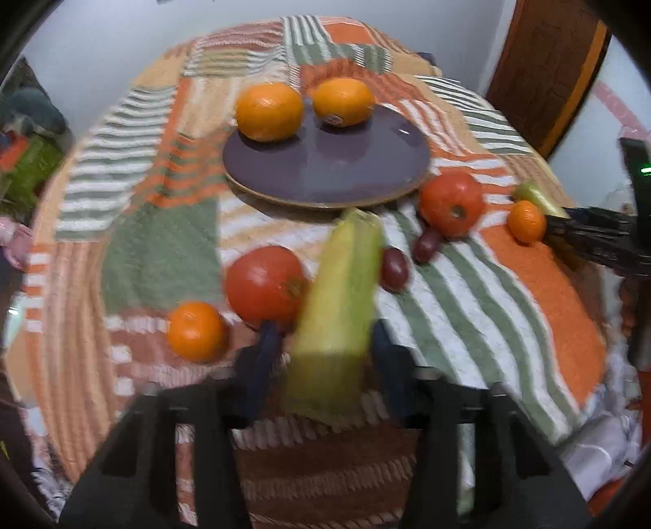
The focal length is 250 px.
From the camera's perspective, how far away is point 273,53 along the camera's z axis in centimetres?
35.0

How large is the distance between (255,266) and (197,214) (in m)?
0.102

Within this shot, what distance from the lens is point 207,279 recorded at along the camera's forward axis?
148 millimetres

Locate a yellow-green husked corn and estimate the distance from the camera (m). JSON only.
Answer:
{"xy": [341, 293], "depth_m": 0.105}

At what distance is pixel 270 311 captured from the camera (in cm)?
11.6

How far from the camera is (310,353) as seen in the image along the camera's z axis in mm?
89

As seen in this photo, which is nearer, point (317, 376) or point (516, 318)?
point (317, 376)

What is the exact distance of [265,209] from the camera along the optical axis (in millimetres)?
176

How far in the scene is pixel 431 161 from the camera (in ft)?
0.610

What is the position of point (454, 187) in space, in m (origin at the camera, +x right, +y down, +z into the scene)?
(0.083, -0.049, 0.143)

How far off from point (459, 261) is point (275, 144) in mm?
187

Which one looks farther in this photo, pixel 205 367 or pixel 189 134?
pixel 189 134

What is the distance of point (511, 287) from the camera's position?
12.9cm

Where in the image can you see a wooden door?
(549, 68)

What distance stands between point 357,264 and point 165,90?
1.400ft

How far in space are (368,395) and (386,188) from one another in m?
0.138

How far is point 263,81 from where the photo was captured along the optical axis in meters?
0.269

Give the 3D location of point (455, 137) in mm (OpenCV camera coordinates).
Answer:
(155, -150, 245)

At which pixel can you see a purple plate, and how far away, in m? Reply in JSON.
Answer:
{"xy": [325, 167], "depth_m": 0.199}

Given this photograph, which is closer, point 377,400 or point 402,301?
point 377,400
